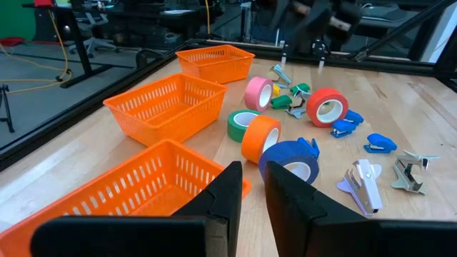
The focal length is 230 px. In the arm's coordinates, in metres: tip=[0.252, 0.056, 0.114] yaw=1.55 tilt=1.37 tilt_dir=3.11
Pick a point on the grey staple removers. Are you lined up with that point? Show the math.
Grey staple removers: pixel (407, 177)
Spot straight below the gripper: below the image
Error right in the image ≈ 0.209 m
Error up in the image ≈ 0.125 m
Image right, in the arm's axes = (cos(yaw), sin(yaw)) = (cos(1.55), sin(1.55)) = (0.021, 1.000)
Image up, in the arm's axes = (-sin(yaw), cos(yaw)) = (-1.000, 0.021)
Move = error right × image right + error up × image up = 0.209 × (0.021, 1.000) + 0.125 × (-1.000, 0.021) = (-0.121, 0.212) m
New position = tip + move = (0.252, 0.056) + (-0.121, 0.212) = (0.131, 0.268) m
Length of the move = √((-0.121)² + 0.212²) = 0.244 m
Lined up (within 0.02 m)? 0.244 ≥ 0.02, so no
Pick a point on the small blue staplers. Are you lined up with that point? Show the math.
Small blue staplers: pixel (380, 143)
Spot straight below the gripper: below the image
Error right in the image ≈ 0.207 m
Error up in the image ≈ 0.185 m
Image right, in the arm's axes = (cos(yaw), sin(yaw)) = (cos(1.55), sin(1.55)) = (0.021, 1.000)
Image up, in the arm's axes = (-sin(yaw), cos(yaw)) = (-1.000, 0.021)
Move = error right × image right + error up × image up = 0.207 × (0.021, 1.000) + 0.185 × (-1.000, 0.021) = (-0.181, 0.211) m
New position = tip + move = (0.252, 0.056) + (-0.181, 0.211) = (0.071, 0.267) m
Length of the move = √((-0.181)² + 0.211²) = 0.278 m
Lined up (within 0.02 m)? 0.278 ≥ 0.02, so no
